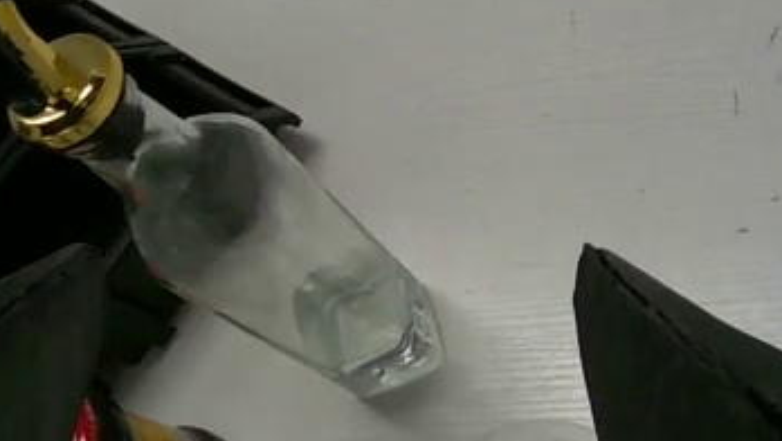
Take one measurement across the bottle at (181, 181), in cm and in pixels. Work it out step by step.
Physical span: about 5.2 cm
Opposite edges: (133, 230), (244, 119)
Span in the image = sqrt((244 - 133)^2 + (230 - 119)^2) = 157 px
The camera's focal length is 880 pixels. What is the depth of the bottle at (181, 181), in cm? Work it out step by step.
Distance = focal length * physical span / span in the image = 880 * 5.2 / 157 = 29.1 cm
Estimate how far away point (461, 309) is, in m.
0.45
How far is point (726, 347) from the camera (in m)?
0.10
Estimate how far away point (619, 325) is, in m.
0.12
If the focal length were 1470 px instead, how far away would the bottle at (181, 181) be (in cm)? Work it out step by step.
Distance = focal length * physical span / span in the image = 1470 * 5.2 / 157 = 48.7 cm
